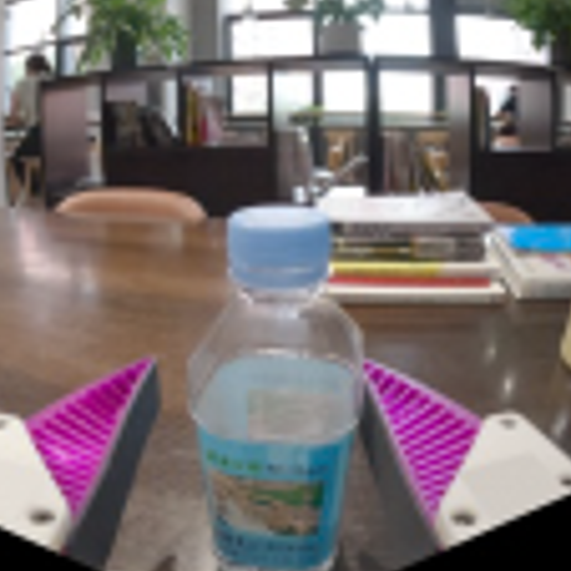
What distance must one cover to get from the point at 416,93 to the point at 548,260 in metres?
5.568

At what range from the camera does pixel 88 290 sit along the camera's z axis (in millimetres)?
517

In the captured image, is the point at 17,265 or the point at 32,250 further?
the point at 32,250

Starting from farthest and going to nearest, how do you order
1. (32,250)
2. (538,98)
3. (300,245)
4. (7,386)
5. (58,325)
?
1. (538,98)
2. (32,250)
3. (58,325)
4. (7,386)
5. (300,245)

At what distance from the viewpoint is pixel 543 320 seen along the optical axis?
413 mm

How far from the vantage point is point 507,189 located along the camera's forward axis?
1478 mm

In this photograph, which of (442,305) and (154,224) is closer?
(442,305)

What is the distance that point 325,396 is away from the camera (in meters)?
0.134

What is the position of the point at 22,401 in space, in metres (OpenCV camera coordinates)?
(-0.199, 0.102, 0.293)

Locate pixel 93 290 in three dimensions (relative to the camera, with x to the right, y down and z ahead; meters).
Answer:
(-0.237, 0.014, 0.517)

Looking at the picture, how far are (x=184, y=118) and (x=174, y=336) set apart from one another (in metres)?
1.421

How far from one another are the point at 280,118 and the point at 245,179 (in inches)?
11.09

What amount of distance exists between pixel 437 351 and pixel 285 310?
28.9cm

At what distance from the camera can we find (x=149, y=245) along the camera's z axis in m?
0.712

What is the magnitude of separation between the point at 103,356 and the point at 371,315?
267 mm

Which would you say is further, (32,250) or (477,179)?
(477,179)

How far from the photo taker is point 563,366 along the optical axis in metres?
0.328

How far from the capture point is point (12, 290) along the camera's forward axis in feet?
1.624

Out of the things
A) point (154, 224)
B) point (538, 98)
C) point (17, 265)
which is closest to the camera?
point (17, 265)

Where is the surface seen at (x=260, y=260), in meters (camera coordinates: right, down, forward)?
(-0.007, -0.007, 0.129)

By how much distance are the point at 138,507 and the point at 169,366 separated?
0.163 metres

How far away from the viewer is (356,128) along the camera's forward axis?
5070 millimetres

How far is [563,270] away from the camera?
1.531 ft
